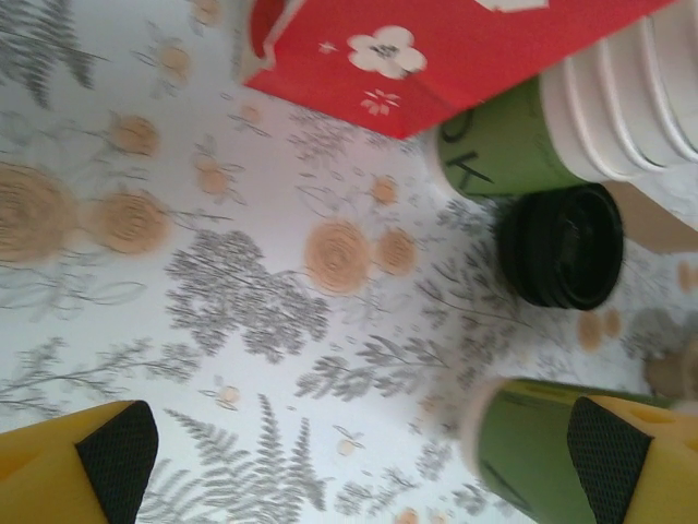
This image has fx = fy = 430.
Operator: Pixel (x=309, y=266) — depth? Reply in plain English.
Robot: Roughly 231 millimetres from the viewpoint.
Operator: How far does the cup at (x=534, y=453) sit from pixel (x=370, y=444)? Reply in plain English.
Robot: I'd say 89 millimetres.
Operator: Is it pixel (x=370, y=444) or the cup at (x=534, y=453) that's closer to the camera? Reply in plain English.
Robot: The cup at (x=534, y=453).
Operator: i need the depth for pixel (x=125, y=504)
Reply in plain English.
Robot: I'd estimate 84 millimetres.
